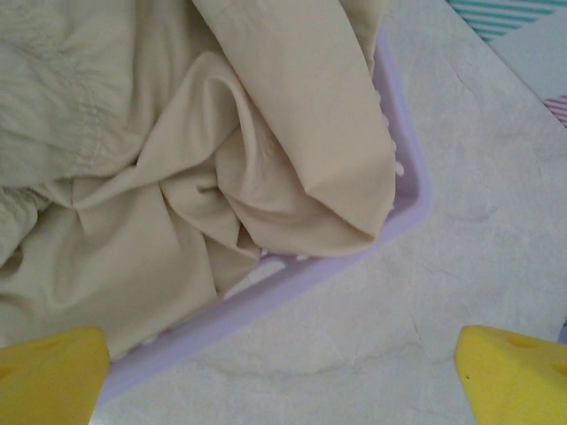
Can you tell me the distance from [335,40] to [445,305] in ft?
0.863

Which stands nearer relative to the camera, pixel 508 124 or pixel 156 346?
pixel 156 346

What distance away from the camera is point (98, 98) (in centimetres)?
16.3

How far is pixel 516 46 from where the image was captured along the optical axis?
0.975ft

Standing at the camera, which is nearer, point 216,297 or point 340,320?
point 216,297

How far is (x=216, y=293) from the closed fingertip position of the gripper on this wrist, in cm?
9.3

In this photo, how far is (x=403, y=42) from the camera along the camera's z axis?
28.0 centimetres

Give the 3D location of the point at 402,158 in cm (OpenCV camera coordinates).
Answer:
(7.2, -3.2, 20.0)

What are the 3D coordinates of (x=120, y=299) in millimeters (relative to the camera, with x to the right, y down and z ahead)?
(-78, 43, 172)

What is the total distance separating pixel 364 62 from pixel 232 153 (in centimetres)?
8.1

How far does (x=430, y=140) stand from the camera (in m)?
0.298

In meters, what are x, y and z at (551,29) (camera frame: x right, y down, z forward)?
(0.213, -0.144, 0.270)

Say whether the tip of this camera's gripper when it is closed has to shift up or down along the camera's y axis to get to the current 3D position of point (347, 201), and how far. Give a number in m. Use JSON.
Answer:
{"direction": "up", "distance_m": 0.042}

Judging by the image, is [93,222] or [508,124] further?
[508,124]

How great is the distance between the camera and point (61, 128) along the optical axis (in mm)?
162

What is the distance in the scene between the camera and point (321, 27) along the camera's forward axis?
157 millimetres

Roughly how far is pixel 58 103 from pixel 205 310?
0.121 m

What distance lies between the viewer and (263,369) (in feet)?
0.866

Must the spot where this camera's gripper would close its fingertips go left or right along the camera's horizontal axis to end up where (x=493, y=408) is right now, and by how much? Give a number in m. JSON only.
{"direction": "right", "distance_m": 0.048}

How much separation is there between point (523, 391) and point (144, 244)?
16.6 cm

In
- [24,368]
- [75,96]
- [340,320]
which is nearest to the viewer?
[24,368]

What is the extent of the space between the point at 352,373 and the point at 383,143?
20.3 centimetres

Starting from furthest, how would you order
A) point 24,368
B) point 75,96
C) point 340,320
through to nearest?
point 340,320
point 75,96
point 24,368

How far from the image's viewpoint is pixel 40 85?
0.520 feet

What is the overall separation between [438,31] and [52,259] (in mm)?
326

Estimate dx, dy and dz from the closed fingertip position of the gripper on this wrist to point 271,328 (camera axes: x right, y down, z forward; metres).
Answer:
(-0.006, 0.052, 0.171)

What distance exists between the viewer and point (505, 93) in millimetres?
322
